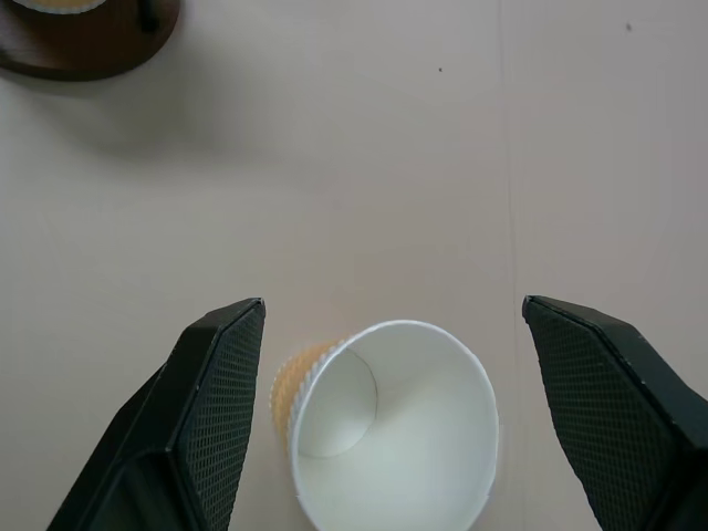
(1) Which is further into the scene, pixel (644, 466) or pixel (291, 212)?
a: pixel (644, 466)
b: pixel (291, 212)
Solution: b
(2) In this picture, how far from the camera is pixel (29, 216)?
a: 4.8 inches
b: 7.0 inches
Solution: b
(3) Pixel (511, 270) — depth?
a: 2.7 inches
b: 10.9 inches
c: 1.3 inches
d: 5.4 inches
Solution: b
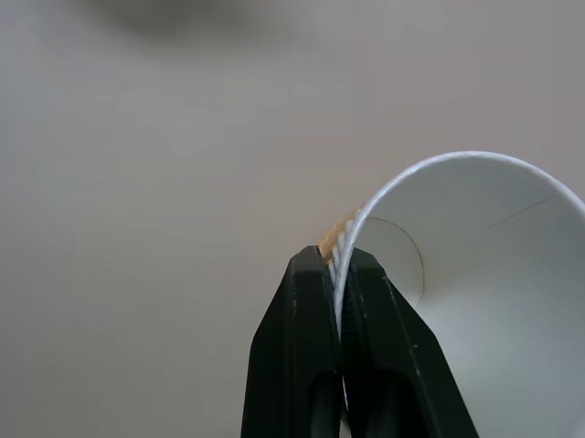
(4) Which is further into the scene, pixel (370, 258) or pixel (451, 311)?
a: pixel (451, 311)
b: pixel (370, 258)
Solution: a
(5) In this picture, how far from the camera is pixel (333, 271)?
a: 0.6 inches
b: 1.4 inches
c: 0.3 inches
d: 2.9 inches
Solution: d
(6) Pixel (449, 271) — depth?
a: 3.9 inches
b: 5.5 inches
c: 7.7 inches
d: 10.9 inches
Solution: b
